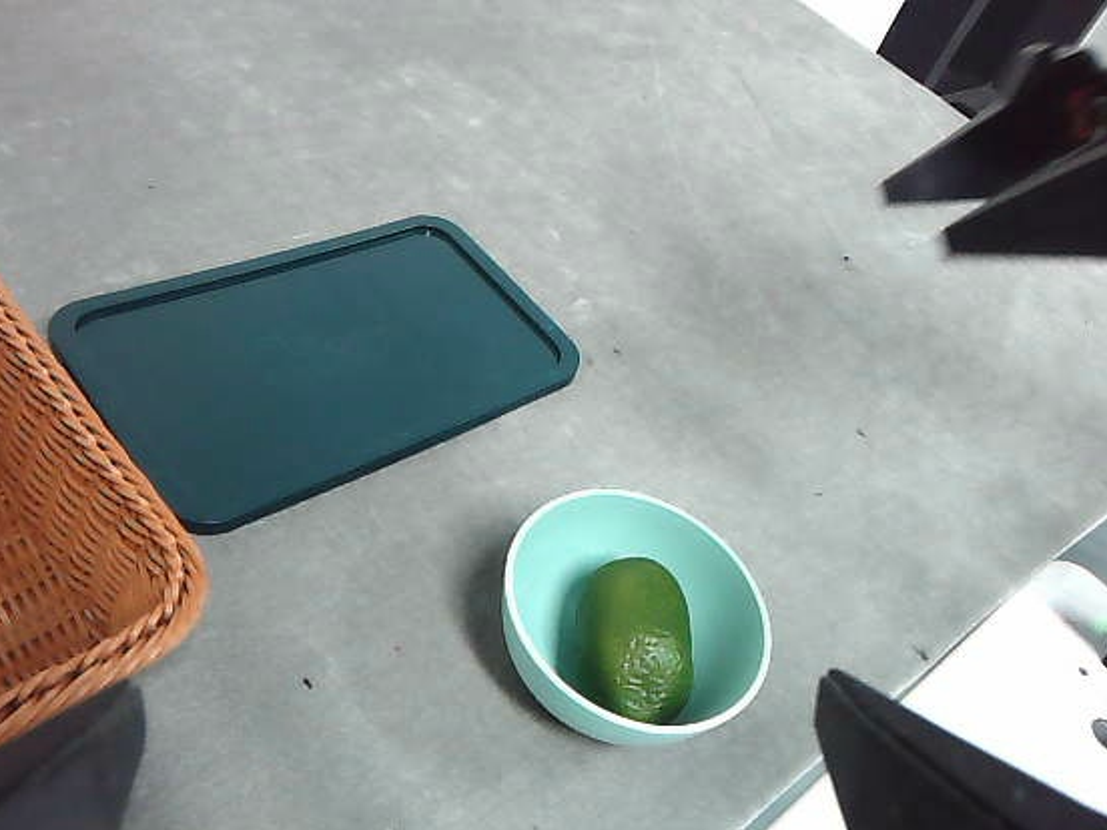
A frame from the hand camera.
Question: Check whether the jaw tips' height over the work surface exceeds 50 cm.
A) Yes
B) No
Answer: B)

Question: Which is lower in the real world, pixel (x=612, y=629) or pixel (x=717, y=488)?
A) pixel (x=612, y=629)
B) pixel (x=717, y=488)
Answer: B)

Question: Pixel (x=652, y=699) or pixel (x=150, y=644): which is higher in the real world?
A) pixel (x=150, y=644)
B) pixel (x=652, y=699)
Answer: A)

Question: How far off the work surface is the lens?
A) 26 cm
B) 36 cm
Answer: B)

